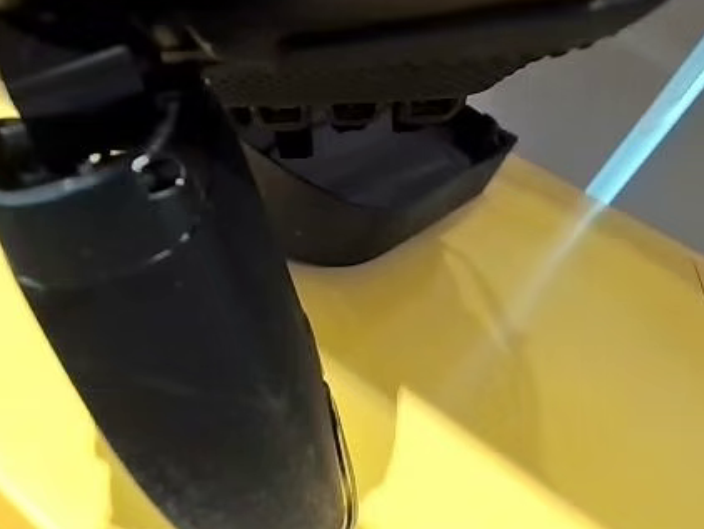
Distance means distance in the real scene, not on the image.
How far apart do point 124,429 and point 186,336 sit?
17 millimetres

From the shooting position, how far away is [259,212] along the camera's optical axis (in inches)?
2.66

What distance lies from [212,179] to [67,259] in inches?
0.73

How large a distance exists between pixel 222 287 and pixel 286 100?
0.089 ft

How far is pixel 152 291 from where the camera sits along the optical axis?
0.059 meters

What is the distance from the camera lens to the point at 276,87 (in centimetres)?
6.2

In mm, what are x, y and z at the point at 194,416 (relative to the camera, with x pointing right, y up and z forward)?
(-22, -21, 70)

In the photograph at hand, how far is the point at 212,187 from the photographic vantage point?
0.193 feet

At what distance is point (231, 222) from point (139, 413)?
29 millimetres

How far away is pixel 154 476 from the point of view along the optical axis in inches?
2.89

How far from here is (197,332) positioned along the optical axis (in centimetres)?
6.3

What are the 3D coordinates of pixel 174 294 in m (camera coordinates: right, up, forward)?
(-0.022, -0.004, 0.060)

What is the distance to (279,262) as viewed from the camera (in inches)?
2.85

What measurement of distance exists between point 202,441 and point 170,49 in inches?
2.09

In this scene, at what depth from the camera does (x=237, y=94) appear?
6.4 cm

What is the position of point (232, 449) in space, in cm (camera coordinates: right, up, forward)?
(-1.8, -2.7, 7.5)

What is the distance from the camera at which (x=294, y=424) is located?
0.077m
